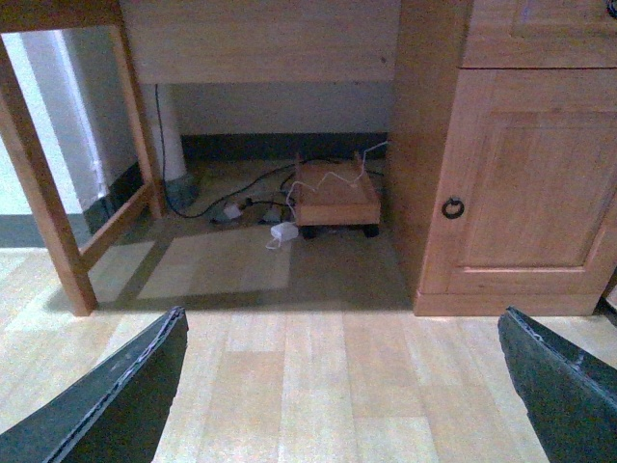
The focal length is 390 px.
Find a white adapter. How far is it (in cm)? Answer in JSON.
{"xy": [283, 231], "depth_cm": 116.6}
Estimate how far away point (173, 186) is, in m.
1.311
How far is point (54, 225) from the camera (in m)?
0.763
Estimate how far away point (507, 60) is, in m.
0.595
